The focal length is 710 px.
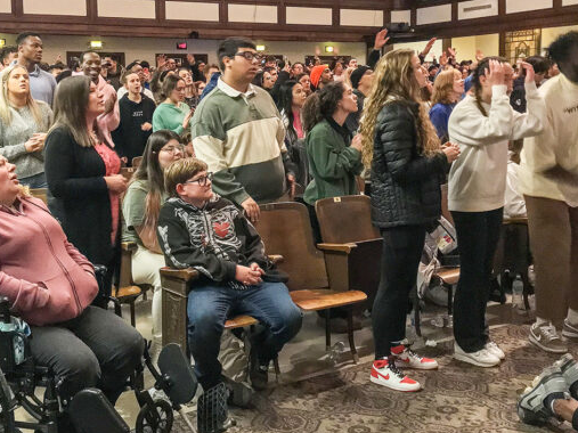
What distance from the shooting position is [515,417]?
2941 millimetres

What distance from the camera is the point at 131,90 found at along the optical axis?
5.65 meters

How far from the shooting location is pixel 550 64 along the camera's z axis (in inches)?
177

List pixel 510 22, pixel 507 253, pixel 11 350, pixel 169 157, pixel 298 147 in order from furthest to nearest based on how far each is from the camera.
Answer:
1. pixel 510 22
2. pixel 298 147
3. pixel 507 253
4. pixel 169 157
5. pixel 11 350

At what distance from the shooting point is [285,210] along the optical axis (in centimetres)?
357

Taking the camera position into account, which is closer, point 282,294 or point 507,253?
point 282,294

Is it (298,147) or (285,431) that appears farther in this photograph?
(298,147)

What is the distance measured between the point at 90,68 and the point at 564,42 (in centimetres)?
379

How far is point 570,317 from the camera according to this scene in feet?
12.8

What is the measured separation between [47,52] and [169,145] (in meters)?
11.2

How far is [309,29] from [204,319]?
13.1 meters

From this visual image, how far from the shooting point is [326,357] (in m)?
3.64

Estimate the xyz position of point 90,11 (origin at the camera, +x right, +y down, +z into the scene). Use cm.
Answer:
(-364, -376, 1263)

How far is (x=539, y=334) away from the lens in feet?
12.3

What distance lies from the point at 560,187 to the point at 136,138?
11.3ft

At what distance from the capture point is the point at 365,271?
3.73m

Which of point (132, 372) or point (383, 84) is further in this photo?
point (383, 84)

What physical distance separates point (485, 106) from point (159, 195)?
168 cm

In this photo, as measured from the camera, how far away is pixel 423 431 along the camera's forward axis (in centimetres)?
284

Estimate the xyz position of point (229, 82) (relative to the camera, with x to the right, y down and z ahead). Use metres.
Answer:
(-0.28, -0.63, 3.26)

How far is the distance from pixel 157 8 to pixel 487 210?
1128 centimetres

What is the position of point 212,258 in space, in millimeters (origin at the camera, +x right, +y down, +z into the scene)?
(-323, 174, 2978)

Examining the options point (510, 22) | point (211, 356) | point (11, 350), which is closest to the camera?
point (11, 350)
